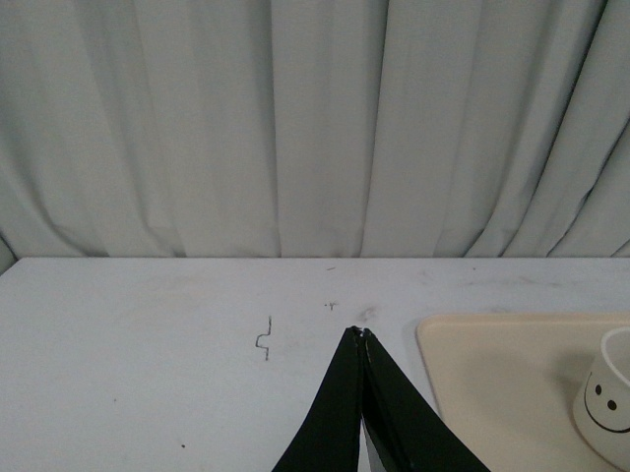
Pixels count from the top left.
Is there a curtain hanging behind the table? Yes, a pale grey curtain hangs in folds behind the table.
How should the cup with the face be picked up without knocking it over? Grip it gently but firmly by its sides or rim and lift it straight up, keeping it level in case there's something inside.
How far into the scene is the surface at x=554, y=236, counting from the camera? The surface at x=554, y=236 sits about 56.3 cm away.
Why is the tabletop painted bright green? The tabletop isn't green; it's white or very pale grey, with a few dark marks on it.
